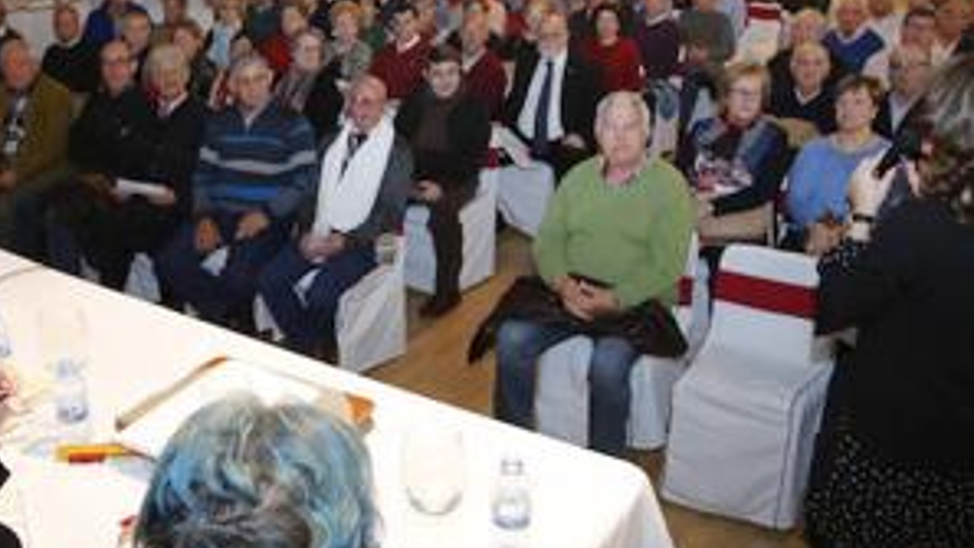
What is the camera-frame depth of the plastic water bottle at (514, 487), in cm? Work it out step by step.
Edges: (511, 453), (511, 531)
Actual size across the line of sight ≈ 14.4 cm
Size in the image = 531 − 453 = 78 px
Focal length ≈ 940 px
Depth = focal length × actual size ÷ size in the image = 940 × 14.4 ÷ 78 = 173.5 cm
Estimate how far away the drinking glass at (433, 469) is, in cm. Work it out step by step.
Edges: (432, 422), (432, 517)
Actual size across the line of sight ≈ 17.7 cm
Size in the image = 517 − 422 = 95 px
Depth = focal length × actual size ÷ size in the image = 940 × 17.7 ÷ 95 = 175.1 cm
